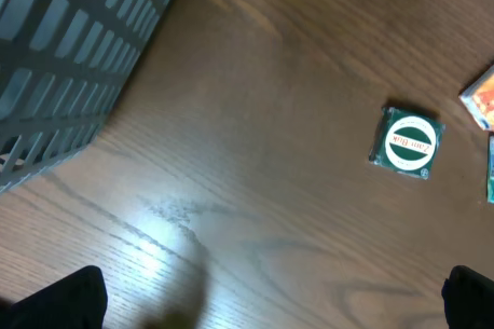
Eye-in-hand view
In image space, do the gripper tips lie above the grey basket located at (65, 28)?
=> no
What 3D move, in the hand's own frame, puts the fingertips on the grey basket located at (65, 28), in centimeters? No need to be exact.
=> 10cm to the left; 6cm up; 11cm forward
